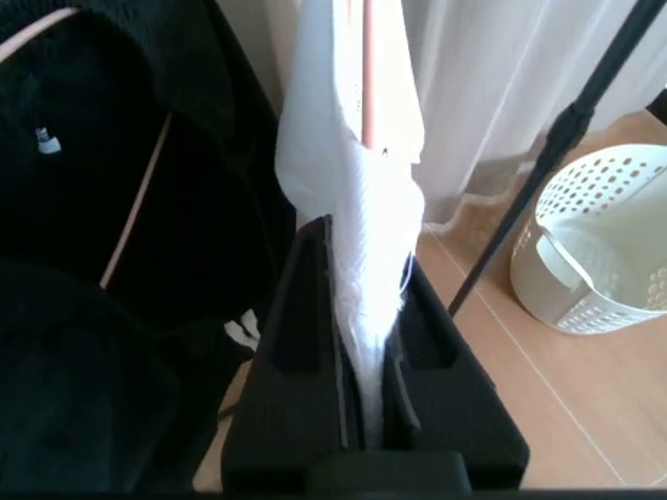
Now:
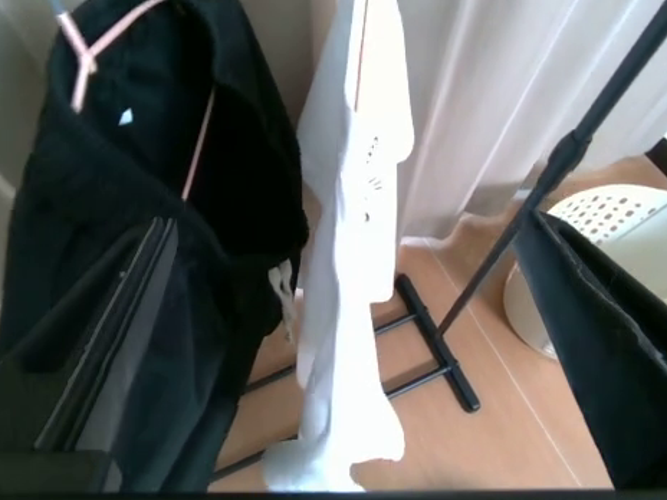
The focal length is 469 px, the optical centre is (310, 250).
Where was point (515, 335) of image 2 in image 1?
[525, 311]
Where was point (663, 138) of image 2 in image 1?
[664, 89]
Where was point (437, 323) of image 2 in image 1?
[446, 308]
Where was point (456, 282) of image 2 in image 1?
[461, 265]
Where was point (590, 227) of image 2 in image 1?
[594, 192]
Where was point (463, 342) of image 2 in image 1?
[472, 325]
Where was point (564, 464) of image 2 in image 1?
[588, 441]
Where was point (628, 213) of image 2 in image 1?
[634, 173]
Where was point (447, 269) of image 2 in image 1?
[451, 252]
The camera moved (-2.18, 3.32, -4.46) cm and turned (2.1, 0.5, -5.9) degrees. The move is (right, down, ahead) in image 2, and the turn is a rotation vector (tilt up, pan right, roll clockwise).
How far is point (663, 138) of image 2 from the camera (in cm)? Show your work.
Same point in image 1: (664, 89)
Lens distortion: small
Without the rotation = (664, 89) rotated by (-2.1, -0.5, 5.9) degrees = (668, 145)
Parallax in y = 145 - 138 = 7 px, too small to triangulate
Estimated depth: about 142.7 cm
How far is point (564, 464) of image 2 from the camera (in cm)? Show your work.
Same point in image 1: (588, 441)
Lens distortion: small
Without the rotation = (588, 441) rotated by (-2.1, -0.5, 5.9) degrees = (565, 488)
Parallax in y = 488 - 464 = 24 px
Pixels from centre = 488 - 250 = 238 px
Depth = (focal length * move down - pixels from centre * move ahead) / parallax = (469 * 3.32 - 238 * (-4.46)) / 24 = (1557.08 - (-1061.48)) / 24 = 2618.56 / 24 = 109.1 cm
